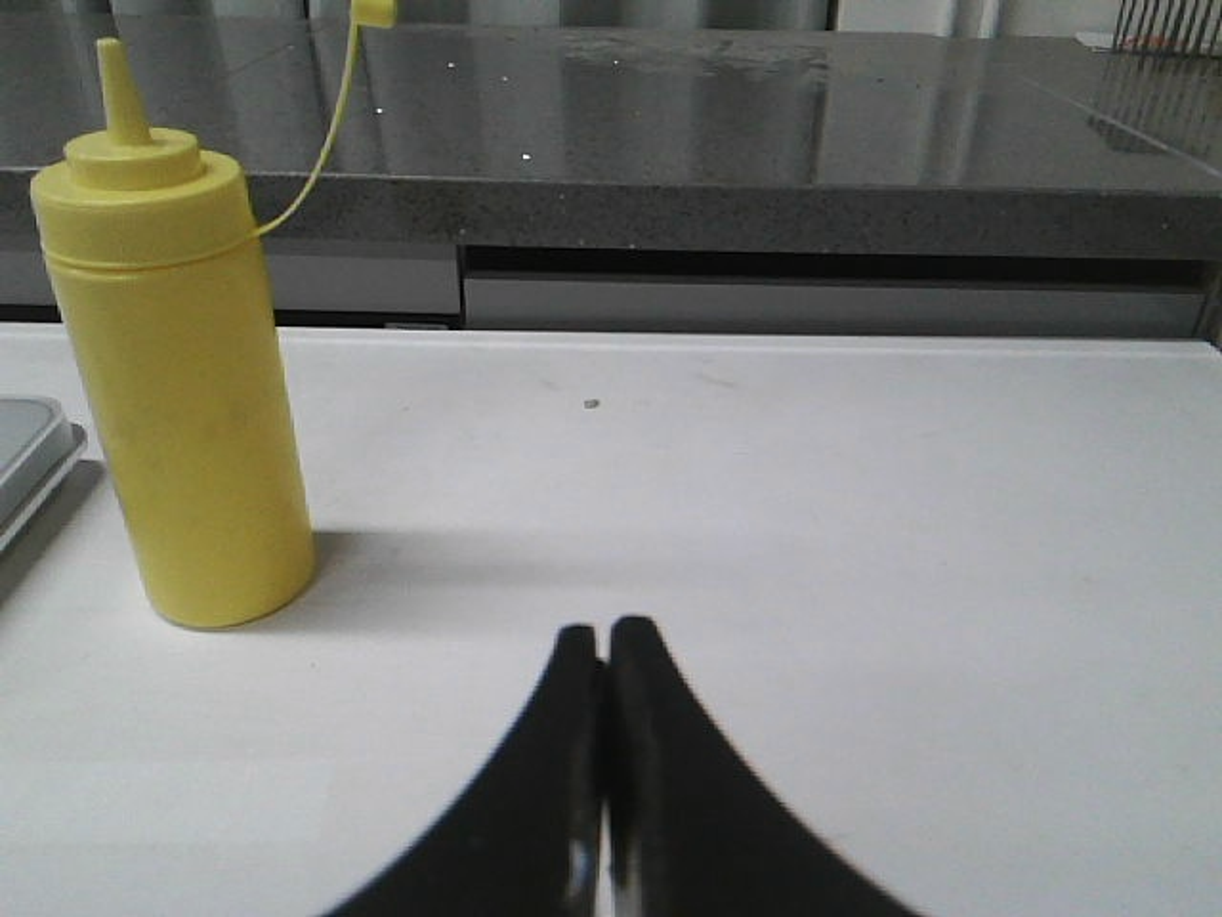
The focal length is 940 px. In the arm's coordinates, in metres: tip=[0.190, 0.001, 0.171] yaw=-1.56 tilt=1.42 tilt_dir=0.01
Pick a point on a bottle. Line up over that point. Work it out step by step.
Bottle: pixel (146, 220)
Where the gripper would land: below the image
Error right in the image: about -0.136 m
Error up in the image: about 0.180 m
Image right, in the arm's axes = (cos(yaw), sin(yaw)) = (cos(-1.56), sin(-1.56)) = (0.011, -1.000)
Image up, in the arm's axes = (-sin(yaw), cos(yaw)) = (1.000, 0.011)
Move = error right * image right + error up * image up = -0.136 * (0.011, -1.000) + 0.180 * (1.000, 0.011) = (0.179, 0.138) m
New position = tip + move = (0.190, 0.001) + (0.179, 0.138) = (0.369, 0.139) m
Length of the move = sqrt(0.179^2 + 0.138^2) = 0.226 m
Already lined up (within 0.02 m)? 0.226 >= 0.02, so no
